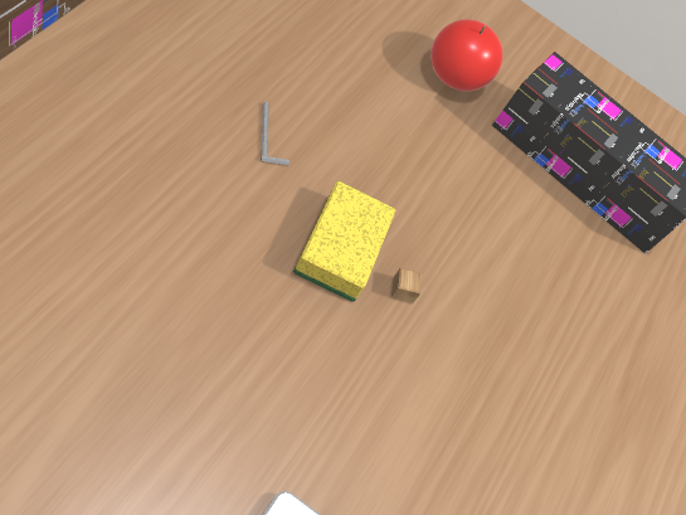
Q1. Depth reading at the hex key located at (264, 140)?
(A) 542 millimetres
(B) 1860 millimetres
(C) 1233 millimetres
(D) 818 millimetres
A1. (D)

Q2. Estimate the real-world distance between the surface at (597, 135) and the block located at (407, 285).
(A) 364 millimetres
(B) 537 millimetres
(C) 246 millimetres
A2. (C)

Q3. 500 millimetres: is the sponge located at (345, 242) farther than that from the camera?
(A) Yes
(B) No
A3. (A)

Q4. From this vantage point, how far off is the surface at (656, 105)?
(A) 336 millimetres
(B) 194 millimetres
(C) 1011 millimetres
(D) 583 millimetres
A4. (C)

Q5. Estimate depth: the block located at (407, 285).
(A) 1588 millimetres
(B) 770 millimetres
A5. (B)

